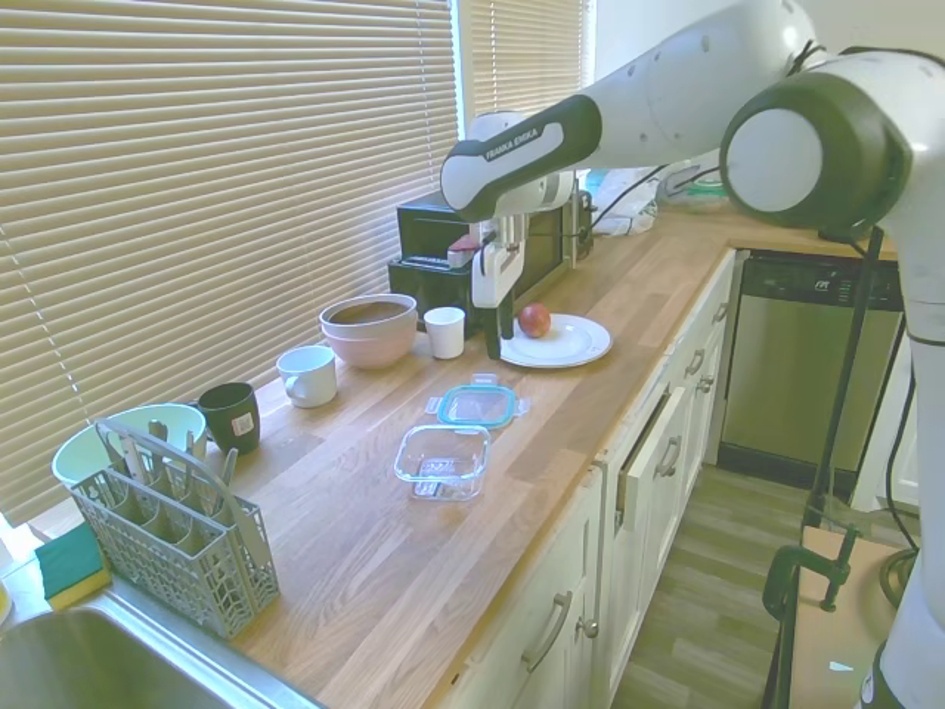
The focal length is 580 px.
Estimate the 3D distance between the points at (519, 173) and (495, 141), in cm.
5.1
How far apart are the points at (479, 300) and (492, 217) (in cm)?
13.1
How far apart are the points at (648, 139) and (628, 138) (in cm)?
1.9
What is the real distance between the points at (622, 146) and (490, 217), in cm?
20.7
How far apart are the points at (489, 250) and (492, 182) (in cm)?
16.5
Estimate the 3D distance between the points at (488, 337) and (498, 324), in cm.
2.9
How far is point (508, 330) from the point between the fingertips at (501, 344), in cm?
4.2
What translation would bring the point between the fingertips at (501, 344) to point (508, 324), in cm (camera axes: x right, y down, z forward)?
1.4, -3.5, 2.6
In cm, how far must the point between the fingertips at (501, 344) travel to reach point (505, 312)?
5.8
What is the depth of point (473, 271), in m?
0.804
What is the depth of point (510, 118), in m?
0.773
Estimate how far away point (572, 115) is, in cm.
55.9
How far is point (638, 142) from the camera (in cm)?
54.7
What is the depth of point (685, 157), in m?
0.555
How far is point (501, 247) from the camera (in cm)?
83.5
